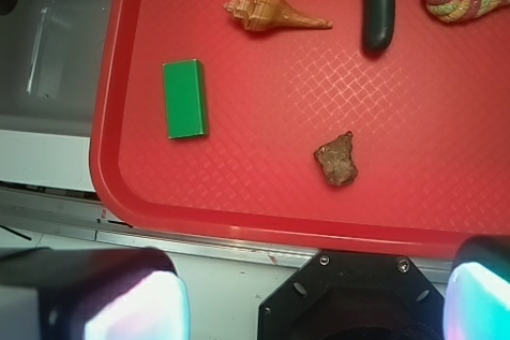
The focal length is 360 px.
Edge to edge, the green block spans 0.03 metres.
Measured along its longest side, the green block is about 0.07 metres.
